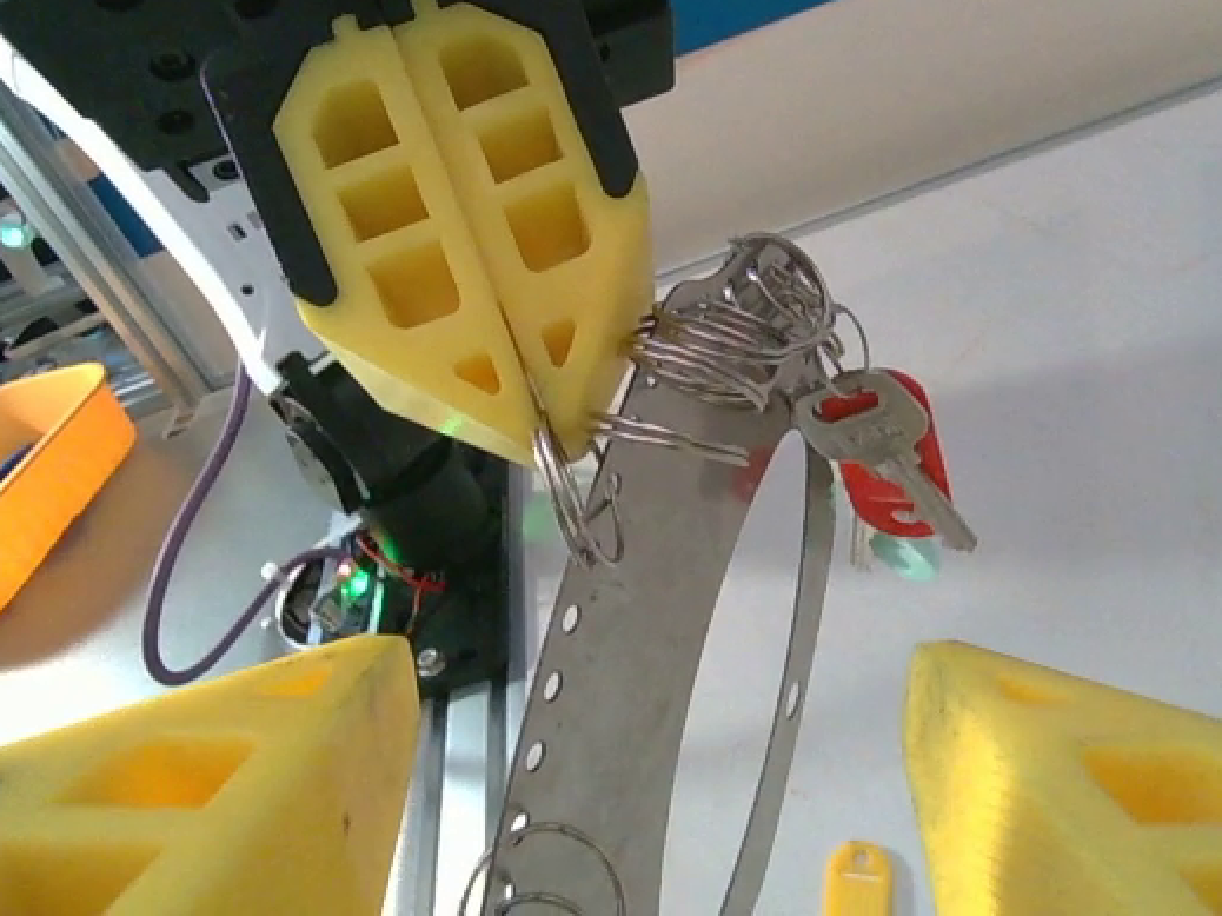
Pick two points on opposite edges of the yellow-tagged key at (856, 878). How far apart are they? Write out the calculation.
True size ~ 2.1 cm
Opposite edges: (827, 878), (891, 878)
Apparent size = 891 - 827 = 64 px
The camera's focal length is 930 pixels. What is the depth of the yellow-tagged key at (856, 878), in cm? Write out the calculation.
Depth = focal length * true size / apparent size = 930 * 2.1 / 64 = 30.5 cm
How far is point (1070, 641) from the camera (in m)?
0.362
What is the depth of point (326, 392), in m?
0.421
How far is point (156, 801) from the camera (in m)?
0.072
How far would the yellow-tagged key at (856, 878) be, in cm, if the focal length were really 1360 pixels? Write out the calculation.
Depth = focal length * true size / apparent size = 1360 * 2.1 / 64 = 44.6 cm
